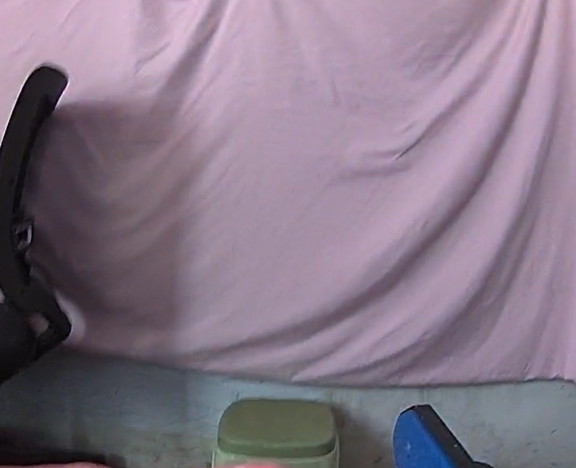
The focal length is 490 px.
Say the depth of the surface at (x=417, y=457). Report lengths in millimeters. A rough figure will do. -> 100
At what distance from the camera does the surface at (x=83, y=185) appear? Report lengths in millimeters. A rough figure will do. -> 1044
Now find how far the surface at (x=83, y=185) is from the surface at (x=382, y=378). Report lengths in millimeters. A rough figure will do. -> 795
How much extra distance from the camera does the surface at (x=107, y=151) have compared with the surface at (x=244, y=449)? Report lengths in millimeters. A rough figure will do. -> 233
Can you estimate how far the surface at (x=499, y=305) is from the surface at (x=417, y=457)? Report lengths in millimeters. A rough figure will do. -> 978
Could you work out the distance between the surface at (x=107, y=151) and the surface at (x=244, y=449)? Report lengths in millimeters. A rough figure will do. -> 704
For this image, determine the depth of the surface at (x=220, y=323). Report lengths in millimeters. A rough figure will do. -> 1024
